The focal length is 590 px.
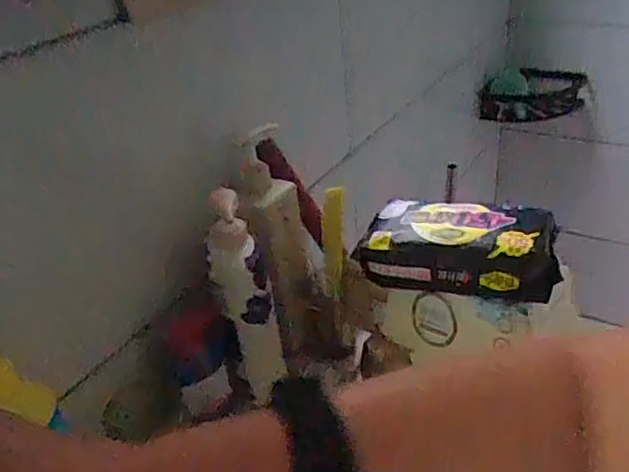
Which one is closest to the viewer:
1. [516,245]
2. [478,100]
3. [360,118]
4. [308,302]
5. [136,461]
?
[136,461]

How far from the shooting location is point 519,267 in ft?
1.656

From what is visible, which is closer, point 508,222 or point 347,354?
point 508,222

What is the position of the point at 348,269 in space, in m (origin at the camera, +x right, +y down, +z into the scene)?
(0.035, 0.034, 0.599)

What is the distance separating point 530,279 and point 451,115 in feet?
1.555

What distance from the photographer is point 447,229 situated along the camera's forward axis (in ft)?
1.756

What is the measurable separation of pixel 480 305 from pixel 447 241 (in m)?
0.068

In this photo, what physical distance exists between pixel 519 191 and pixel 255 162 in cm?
58.9

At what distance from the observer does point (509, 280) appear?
509 millimetres

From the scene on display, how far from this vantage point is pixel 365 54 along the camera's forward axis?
0.819 meters

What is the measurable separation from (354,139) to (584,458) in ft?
2.541

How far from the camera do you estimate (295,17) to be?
32.88 inches

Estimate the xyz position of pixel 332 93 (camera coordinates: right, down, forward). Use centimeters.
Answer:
(2.8, -21.6, 89.7)

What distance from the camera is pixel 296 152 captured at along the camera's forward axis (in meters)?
1.047

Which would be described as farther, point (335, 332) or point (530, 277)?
point (335, 332)

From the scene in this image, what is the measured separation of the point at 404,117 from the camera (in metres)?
0.929

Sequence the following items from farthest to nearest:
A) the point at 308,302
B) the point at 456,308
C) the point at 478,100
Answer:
the point at 478,100 → the point at 308,302 → the point at 456,308

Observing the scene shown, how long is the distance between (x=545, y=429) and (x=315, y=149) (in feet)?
2.670

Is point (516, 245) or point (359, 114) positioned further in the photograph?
point (359, 114)

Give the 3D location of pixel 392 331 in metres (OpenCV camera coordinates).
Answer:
(0.084, 0.102, 0.631)

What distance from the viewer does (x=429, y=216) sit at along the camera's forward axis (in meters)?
0.560

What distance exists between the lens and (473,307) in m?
0.541

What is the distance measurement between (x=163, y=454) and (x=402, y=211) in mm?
395
